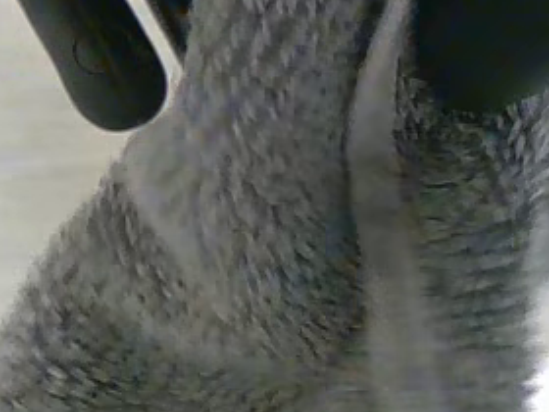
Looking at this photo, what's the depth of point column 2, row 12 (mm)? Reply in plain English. It's about 636 mm away.
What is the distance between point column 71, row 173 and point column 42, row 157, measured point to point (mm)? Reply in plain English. About 26 mm, straight-line.
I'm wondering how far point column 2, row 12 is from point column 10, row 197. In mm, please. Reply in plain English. Around 154 mm.
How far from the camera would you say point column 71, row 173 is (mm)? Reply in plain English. That's 634 mm.
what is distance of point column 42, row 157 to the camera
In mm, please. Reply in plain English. 628 mm.
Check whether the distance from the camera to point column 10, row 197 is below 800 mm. yes
